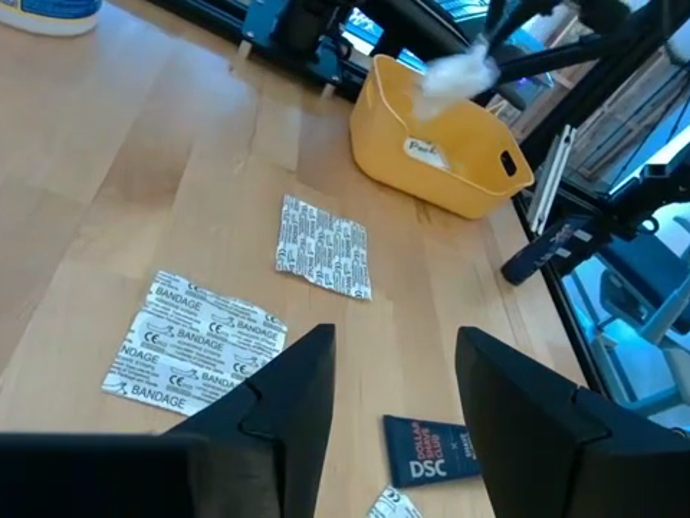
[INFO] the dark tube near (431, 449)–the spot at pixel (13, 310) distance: 25.6 cm
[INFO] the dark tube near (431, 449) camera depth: 30.2 cm
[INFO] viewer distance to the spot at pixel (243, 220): 36.5 cm
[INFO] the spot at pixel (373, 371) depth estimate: 33.4 cm
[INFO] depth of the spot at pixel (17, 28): 36.8 cm
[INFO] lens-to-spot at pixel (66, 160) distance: 31.6 cm
